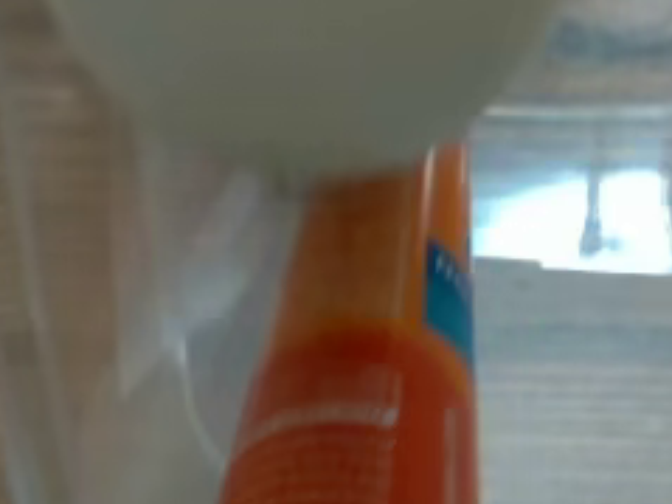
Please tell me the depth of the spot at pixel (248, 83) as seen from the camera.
roughly 16.9 centimeters
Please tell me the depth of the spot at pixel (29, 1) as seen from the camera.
roughly 16.8 centimeters
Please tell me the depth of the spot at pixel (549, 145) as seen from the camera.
roughly 17.1 centimeters
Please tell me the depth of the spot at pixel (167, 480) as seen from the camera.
roughly 22.0 centimeters
